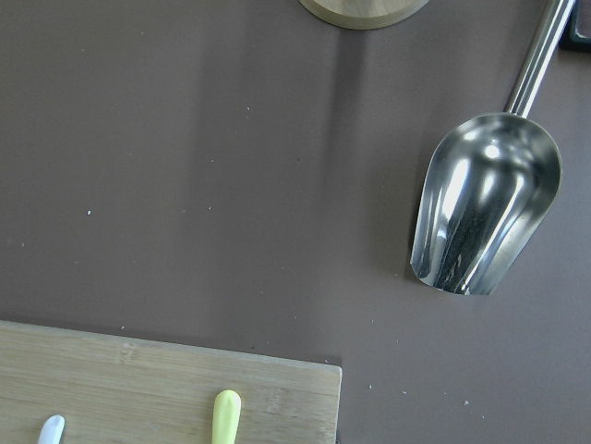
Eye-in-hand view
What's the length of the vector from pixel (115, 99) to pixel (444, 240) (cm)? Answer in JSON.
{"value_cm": 32}
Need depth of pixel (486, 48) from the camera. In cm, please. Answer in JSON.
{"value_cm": 37}
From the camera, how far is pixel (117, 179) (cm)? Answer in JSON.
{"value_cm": 39}
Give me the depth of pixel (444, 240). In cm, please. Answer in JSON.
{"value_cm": 35}
